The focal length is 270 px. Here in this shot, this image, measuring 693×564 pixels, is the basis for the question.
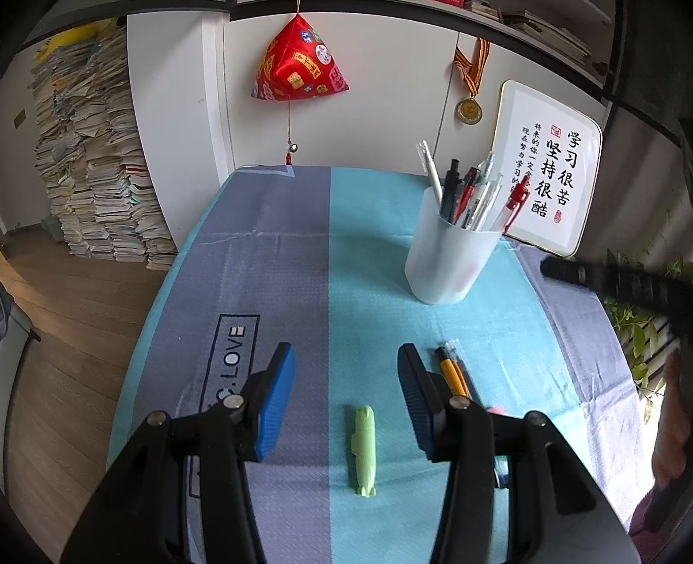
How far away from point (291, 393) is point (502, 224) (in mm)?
213

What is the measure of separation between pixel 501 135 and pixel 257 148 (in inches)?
21.97

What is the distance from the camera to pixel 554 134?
0.27 metres

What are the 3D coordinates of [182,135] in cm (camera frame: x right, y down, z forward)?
(-40.0, -35.7, 50.0)

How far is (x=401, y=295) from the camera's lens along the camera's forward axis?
26.3 centimetres

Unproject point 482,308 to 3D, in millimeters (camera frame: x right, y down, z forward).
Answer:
(143, 28, 259)

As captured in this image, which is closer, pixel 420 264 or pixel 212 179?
pixel 420 264

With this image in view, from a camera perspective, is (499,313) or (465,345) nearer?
(465,345)

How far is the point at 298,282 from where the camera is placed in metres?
0.26

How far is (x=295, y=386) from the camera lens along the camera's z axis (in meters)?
0.20

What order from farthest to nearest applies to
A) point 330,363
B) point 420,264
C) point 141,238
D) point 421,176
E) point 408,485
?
point 141,238 → point 421,176 → point 420,264 → point 330,363 → point 408,485

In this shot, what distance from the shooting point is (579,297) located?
0.28 metres

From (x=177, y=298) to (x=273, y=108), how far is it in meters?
0.51

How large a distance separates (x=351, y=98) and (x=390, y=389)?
0.59 m

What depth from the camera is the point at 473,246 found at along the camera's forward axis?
0.20 m

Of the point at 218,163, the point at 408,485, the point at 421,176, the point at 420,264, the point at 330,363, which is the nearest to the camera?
the point at 408,485

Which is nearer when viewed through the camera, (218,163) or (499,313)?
(499,313)

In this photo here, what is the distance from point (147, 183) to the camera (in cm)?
69.0

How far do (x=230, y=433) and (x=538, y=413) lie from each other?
0.09 metres

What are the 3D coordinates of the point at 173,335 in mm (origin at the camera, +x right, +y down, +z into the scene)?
(-159, 49, 209)

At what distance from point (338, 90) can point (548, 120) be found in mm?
422

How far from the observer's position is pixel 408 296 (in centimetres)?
26.2

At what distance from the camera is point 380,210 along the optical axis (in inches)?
14.10
